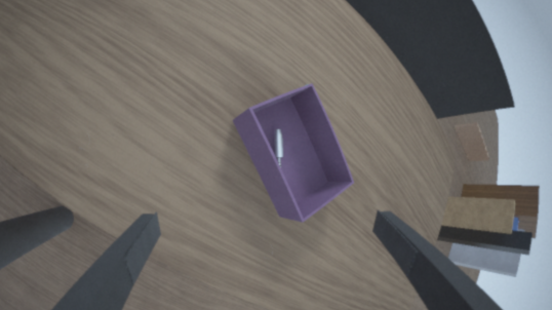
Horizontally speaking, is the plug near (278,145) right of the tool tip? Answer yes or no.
yes

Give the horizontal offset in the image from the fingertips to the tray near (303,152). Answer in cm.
right by 5.8 cm

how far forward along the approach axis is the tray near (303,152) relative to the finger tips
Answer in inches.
7.7 in

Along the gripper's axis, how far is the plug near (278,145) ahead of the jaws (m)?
0.175 m

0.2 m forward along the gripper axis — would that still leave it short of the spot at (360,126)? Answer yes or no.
yes

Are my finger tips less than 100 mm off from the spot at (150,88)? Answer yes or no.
no

